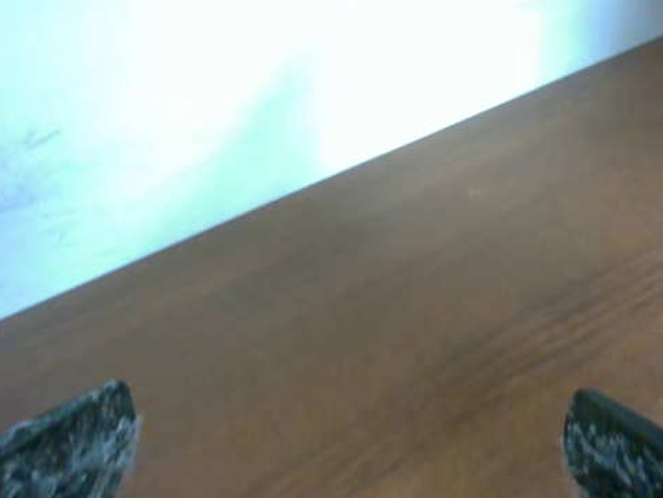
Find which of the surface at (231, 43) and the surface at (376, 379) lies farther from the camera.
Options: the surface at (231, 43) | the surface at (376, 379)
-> the surface at (231, 43)
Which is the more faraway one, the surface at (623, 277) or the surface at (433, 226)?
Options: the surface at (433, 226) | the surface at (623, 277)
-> the surface at (433, 226)
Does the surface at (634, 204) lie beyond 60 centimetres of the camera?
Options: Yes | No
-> No
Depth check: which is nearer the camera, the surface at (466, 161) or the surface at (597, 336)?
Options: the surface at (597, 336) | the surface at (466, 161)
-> the surface at (597, 336)
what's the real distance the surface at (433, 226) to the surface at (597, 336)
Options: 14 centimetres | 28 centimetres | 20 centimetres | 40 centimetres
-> 20 centimetres
